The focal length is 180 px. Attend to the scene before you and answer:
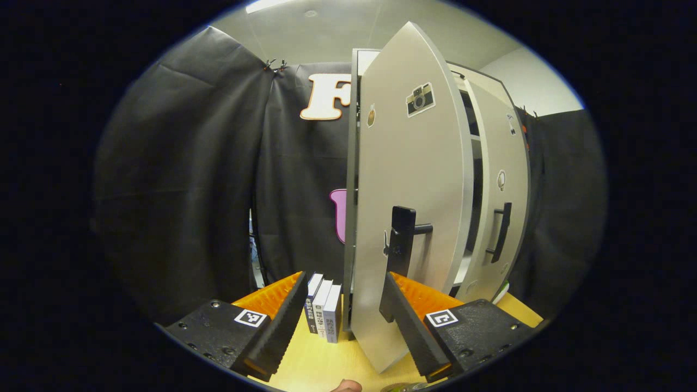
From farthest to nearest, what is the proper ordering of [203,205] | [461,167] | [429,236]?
[203,205] > [429,236] > [461,167]

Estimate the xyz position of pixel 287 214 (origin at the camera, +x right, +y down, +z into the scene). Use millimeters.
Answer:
(-259, 77, 718)

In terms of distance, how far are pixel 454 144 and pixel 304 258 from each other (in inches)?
31.00

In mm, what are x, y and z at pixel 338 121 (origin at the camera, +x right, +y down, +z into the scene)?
(-39, -364, 660)

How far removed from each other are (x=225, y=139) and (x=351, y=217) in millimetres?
500

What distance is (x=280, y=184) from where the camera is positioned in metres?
0.705

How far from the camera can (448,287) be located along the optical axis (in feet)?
0.390

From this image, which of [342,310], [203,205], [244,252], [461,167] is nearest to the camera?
[461,167]

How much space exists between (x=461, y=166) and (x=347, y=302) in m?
0.430

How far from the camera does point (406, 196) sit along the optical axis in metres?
0.199

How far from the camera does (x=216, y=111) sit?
36.9 centimetres

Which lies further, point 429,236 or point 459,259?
point 429,236

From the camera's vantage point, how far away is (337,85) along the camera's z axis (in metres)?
0.634

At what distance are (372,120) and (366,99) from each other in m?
0.074

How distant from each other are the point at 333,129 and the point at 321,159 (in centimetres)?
15.3

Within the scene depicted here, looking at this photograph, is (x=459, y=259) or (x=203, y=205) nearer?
(x=459, y=259)

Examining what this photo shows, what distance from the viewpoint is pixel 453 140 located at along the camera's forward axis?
12.3 centimetres

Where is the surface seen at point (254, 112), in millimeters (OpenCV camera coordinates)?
(-391, -408, 571)

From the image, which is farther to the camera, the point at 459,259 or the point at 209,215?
the point at 209,215

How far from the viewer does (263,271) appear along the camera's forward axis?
68.5cm

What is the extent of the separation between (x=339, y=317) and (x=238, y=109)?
34.62 inches

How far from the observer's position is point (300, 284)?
0.113 metres

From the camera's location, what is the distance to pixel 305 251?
747mm
